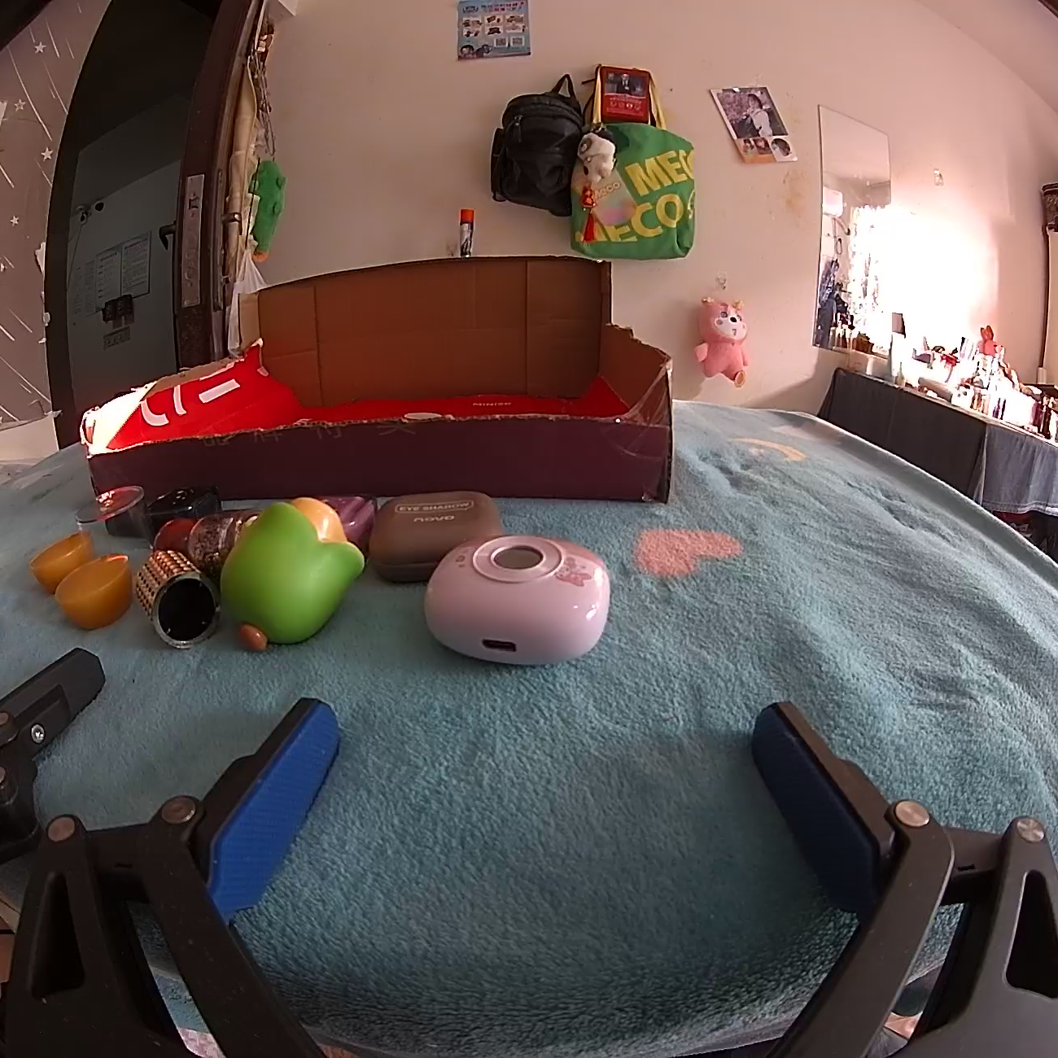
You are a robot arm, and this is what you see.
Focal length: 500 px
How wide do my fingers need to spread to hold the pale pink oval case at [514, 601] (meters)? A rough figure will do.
0.05 m.
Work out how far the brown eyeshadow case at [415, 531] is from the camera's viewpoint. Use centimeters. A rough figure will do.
17 cm.
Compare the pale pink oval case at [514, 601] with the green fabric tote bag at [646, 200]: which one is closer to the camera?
The pale pink oval case.
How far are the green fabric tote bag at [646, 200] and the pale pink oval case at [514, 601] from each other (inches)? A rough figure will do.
49 in.
